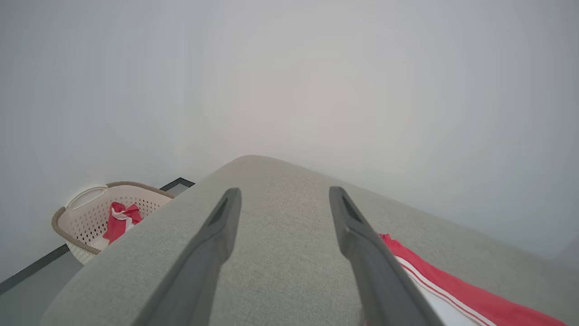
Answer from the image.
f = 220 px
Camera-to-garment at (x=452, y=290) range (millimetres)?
Roughly 278 mm.
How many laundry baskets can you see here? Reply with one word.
One
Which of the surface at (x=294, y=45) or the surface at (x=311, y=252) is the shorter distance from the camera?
The surface at (x=311, y=252).
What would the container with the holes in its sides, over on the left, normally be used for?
It is normally used for holding or carrying laundry.
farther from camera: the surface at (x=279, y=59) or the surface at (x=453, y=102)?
The surface at (x=279, y=59).
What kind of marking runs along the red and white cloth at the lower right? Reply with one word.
Stripes
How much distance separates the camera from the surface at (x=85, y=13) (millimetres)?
Roughly 456 mm.
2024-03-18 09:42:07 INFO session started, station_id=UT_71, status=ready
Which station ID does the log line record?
The log line records the station ID UT_71.
